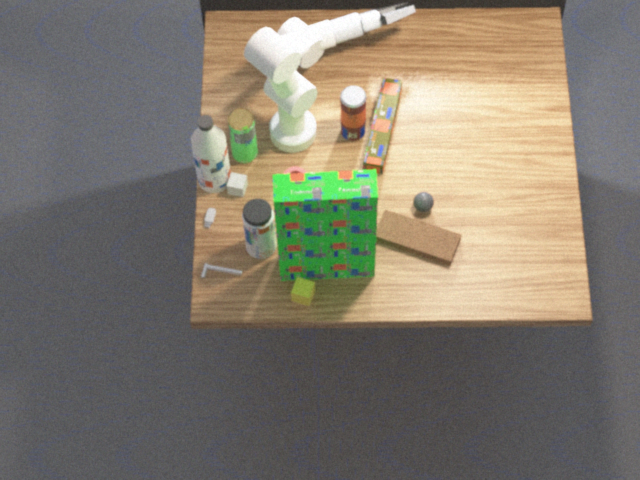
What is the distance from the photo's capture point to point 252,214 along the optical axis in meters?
2.66

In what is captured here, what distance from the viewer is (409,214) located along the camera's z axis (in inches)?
111.27

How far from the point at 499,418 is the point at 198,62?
129.8cm

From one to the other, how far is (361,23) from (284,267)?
0.58m

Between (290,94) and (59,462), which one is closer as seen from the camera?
(290,94)

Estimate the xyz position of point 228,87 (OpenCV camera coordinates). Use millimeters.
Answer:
(-197, -329, 2984)

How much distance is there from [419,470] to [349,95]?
957 mm

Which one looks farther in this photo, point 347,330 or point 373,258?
point 347,330

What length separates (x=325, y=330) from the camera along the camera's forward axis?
342.0 centimetres

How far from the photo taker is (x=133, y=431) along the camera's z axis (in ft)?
10.83

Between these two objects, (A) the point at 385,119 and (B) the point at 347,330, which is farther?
(B) the point at 347,330

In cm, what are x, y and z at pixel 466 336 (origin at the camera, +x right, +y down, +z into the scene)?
(36.1, 23.8, 340.6)

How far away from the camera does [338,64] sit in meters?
3.01

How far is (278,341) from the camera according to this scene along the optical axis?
3.41 m

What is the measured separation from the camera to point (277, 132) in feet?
9.47

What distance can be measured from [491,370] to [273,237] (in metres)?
0.87

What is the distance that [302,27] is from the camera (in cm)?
291.3

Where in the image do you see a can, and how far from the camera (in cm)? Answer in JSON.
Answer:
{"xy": [353, 113], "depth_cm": 281.7}
